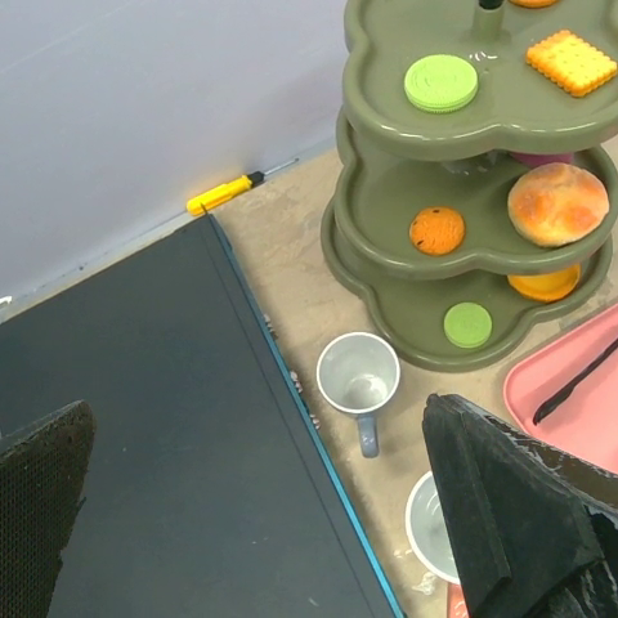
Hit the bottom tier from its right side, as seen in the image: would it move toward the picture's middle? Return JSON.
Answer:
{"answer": "yes"}
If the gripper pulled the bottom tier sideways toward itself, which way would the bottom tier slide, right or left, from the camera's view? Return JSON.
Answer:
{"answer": "left"}
